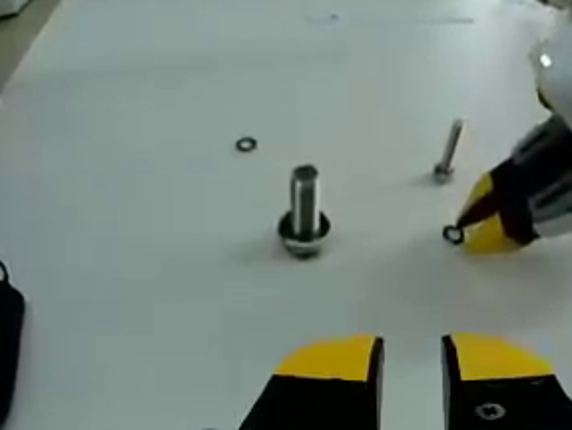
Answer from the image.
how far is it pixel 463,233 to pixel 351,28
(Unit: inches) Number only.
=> 15.3
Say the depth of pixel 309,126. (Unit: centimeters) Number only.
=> 40.7
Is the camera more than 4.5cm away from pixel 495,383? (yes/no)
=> yes
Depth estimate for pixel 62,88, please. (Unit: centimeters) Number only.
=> 45.6
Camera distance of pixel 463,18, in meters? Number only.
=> 0.626
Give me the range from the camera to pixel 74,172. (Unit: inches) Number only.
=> 14.2
